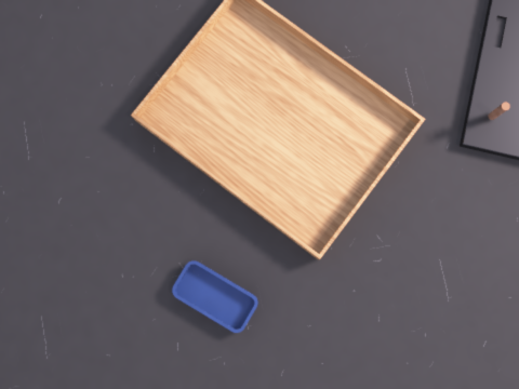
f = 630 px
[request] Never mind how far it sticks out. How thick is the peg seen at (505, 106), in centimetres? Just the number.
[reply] 0.7
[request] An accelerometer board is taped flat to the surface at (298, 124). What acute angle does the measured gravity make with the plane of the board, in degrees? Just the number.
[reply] 90
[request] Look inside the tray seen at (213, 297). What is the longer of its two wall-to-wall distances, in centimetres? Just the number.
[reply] 6.4
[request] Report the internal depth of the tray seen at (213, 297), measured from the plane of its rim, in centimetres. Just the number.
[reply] 0.8
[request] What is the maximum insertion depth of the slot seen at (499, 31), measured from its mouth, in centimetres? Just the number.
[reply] 0.4
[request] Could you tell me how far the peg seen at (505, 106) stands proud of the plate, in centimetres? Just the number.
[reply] 3.2
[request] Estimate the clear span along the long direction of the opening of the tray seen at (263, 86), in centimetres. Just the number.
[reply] 19.7
